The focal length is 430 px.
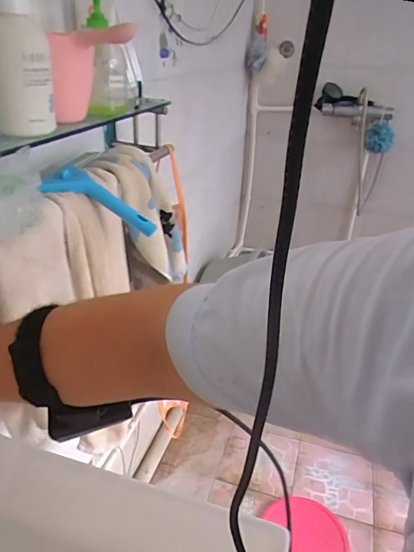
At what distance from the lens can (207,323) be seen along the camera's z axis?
0.258 metres

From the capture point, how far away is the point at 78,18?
2.254 ft

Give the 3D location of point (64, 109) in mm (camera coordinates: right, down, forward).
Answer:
(-193, -226, 583)

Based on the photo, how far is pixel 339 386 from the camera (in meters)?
0.207

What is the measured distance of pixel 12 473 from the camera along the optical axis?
0.448 m

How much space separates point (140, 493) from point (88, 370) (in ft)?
0.688

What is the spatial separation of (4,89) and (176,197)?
435 millimetres

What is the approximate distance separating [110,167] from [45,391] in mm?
426

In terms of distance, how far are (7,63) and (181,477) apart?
1294 mm

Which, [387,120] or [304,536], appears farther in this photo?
[387,120]

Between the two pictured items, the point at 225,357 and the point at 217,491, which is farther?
the point at 217,491

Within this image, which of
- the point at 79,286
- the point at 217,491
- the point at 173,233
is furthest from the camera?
the point at 217,491

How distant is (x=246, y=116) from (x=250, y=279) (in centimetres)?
170.9

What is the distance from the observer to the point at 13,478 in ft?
1.460

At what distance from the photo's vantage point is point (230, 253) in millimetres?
2141

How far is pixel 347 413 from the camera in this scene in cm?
20.7

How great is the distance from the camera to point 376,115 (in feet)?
5.590

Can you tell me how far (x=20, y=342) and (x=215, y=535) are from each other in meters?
0.276

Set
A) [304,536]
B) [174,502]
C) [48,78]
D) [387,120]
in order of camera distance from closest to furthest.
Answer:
[174,502]
[48,78]
[304,536]
[387,120]

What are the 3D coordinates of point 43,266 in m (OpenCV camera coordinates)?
(-0.198, -0.012, 0.522)

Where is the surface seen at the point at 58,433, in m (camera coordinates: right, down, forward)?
(-0.122, 0.130, 0.355)

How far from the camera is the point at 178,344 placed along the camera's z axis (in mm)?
274
